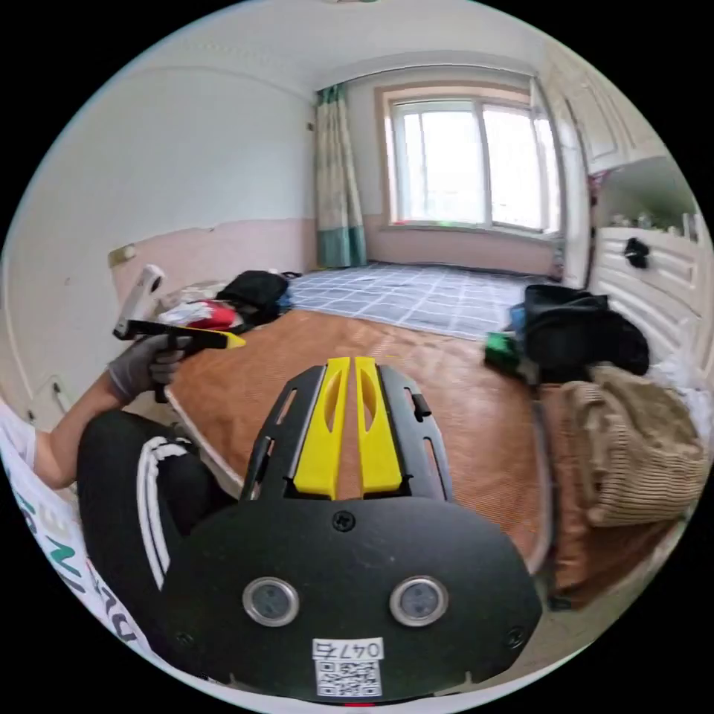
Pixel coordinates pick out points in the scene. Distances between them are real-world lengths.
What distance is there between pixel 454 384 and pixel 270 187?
2639mm

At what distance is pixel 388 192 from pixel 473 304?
2.054m

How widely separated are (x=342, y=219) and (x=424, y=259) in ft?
3.737

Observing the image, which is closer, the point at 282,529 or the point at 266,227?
the point at 282,529

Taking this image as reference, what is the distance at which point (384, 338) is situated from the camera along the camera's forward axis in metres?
0.869

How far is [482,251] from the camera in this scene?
6.350 feet

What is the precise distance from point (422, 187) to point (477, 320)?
8.136 feet

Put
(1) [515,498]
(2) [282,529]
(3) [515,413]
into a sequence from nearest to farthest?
1. (2) [282,529]
2. (1) [515,498]
3. (3) [515,413]

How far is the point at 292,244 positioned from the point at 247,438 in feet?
8.199

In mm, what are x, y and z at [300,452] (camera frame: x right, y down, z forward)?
(-21, 32, 70)

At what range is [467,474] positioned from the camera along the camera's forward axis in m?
0.358

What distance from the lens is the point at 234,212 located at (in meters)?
1.531

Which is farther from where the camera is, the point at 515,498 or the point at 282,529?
the point at 515,498

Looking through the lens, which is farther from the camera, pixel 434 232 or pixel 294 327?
pixel 434 232

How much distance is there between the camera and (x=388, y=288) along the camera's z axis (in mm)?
1525

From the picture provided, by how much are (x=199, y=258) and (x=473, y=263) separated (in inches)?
111.31

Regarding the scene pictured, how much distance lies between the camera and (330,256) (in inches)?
100.14

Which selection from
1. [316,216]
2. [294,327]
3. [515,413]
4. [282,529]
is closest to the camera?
[282,529]

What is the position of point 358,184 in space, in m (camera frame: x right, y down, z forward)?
(-0.015, -2.382, 2.222)

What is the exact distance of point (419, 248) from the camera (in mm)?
2292

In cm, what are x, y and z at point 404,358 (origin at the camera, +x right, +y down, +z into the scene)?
(15.7, -1.6, 73.5)

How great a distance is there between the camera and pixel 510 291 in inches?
55.87

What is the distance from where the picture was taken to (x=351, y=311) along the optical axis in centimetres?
114.7
